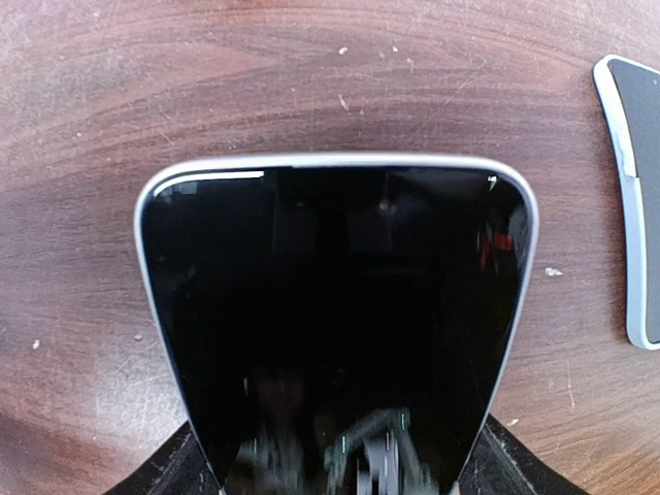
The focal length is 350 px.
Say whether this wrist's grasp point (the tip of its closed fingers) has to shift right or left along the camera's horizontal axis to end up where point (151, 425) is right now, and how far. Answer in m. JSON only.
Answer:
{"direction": "left", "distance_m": 0.074}

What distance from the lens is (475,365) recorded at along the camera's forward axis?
0.214ft

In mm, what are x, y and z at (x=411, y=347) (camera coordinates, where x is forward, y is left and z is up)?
(64, -15, -19)

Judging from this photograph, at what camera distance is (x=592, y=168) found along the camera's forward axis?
0.130m

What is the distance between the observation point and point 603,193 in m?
0.130

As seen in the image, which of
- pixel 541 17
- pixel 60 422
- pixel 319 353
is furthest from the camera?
pixel 541 17

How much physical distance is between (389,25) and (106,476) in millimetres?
233

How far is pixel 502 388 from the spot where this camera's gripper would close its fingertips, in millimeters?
71

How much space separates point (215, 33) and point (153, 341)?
0.127m

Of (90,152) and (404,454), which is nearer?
(404,454)

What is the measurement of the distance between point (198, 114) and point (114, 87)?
46 mm

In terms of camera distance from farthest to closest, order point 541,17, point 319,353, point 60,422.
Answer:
point 541,17 → point 60,422 → point 319,353

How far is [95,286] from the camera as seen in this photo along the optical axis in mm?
114

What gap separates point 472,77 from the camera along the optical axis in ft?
0.423

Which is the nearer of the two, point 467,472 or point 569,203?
point 467,472

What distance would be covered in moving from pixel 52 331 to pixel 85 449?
0.054m

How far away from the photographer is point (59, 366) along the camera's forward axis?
0.361 ft

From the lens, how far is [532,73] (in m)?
0.131

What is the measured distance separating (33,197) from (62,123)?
1.40 inches

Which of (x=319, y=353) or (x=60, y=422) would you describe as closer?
(x=319, y=353)

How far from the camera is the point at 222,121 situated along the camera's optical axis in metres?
0.121

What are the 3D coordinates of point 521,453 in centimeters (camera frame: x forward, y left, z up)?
(6.1, -4.2, -4.7)

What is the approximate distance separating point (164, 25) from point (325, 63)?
0.078m

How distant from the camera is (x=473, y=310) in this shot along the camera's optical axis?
0.202 ft

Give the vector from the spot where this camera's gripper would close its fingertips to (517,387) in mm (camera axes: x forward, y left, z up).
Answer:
(29, -72, -3)

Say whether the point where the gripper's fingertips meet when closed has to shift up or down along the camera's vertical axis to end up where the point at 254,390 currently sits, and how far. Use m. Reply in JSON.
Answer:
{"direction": "up", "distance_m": 0.025}

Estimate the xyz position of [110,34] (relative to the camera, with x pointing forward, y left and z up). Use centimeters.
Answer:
(12.1, 10.6, 10.0)
